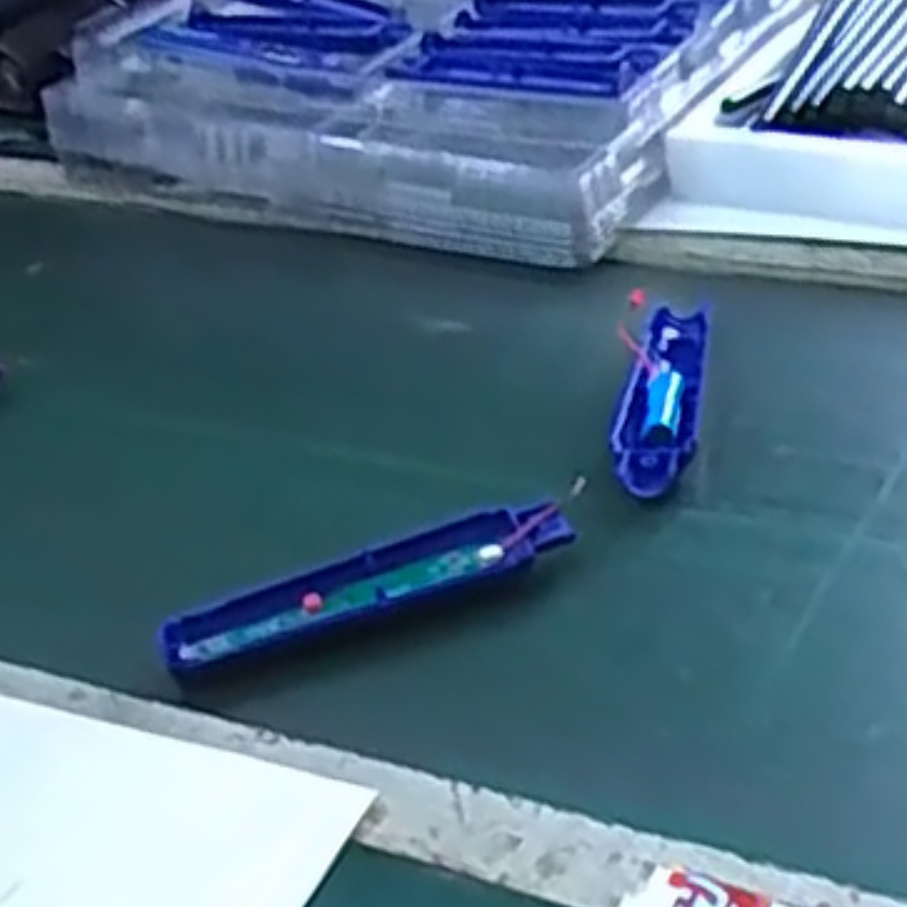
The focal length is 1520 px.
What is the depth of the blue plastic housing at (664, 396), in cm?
75.0
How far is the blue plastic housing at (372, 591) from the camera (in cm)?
63.6
